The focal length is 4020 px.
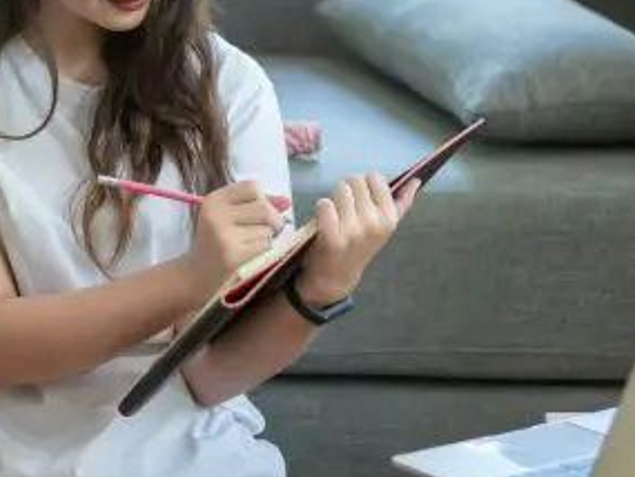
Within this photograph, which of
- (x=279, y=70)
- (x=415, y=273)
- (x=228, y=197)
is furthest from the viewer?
(x=279, y=70)

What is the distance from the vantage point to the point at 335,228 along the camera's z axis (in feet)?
9.97

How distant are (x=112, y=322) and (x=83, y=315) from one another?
1.1 inches

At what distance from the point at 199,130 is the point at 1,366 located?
29 centimetres

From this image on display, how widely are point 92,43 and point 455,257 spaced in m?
0.64

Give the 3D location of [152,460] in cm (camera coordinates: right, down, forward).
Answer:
(-14, 19, 339)

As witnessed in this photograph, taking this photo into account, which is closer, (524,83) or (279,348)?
(279,348)

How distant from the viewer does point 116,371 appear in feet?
11.1

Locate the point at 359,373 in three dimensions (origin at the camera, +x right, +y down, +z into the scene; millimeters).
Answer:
(43, 136, 4057)

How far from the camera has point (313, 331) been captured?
3.29m

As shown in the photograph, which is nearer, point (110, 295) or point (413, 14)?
point (110, 295)

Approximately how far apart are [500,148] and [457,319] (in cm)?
26

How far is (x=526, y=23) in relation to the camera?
14.2 ft

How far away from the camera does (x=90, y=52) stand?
137 inches

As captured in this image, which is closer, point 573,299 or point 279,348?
point 279,348

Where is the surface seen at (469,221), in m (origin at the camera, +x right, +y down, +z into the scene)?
(0.15, -0.02, 3.99)

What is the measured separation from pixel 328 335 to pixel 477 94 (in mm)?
329

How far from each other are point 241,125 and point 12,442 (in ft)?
1.14

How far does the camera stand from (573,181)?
4048 mm

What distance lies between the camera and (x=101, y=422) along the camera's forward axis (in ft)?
11.1

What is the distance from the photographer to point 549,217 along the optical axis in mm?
4004

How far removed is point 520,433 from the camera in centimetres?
316

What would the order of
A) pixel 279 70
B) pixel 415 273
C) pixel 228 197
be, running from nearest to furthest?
pixel 228 197
pixel 415 273
pixel 279 70
